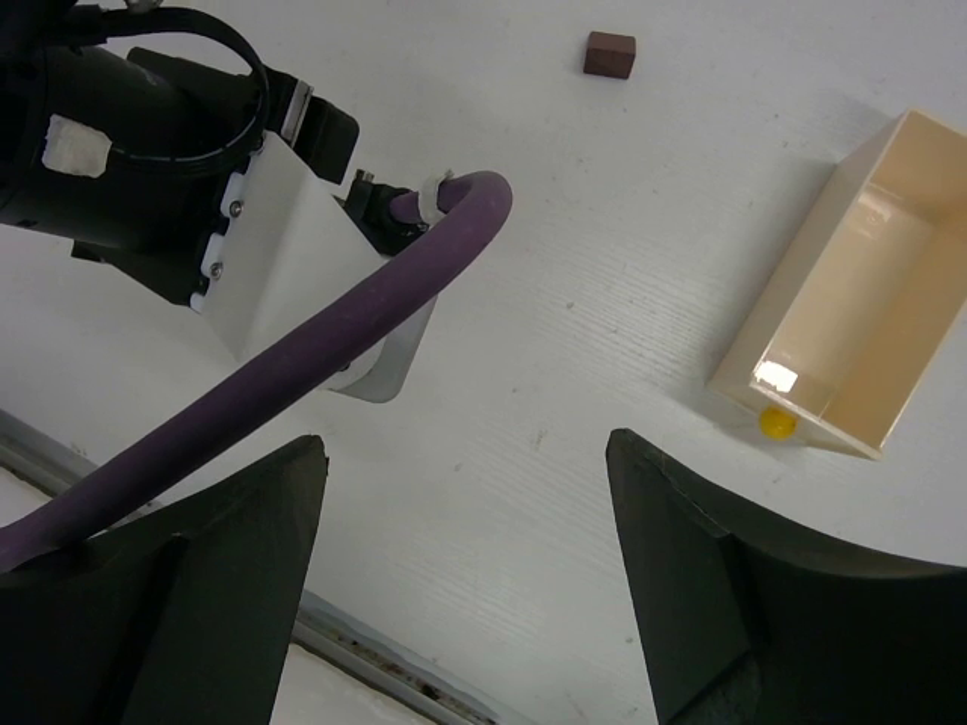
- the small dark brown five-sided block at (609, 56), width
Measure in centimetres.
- ~2.9 centimetres
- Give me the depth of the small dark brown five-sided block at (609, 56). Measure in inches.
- ~14.2 inches
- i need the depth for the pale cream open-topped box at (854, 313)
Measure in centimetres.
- ~36.1 centimetres
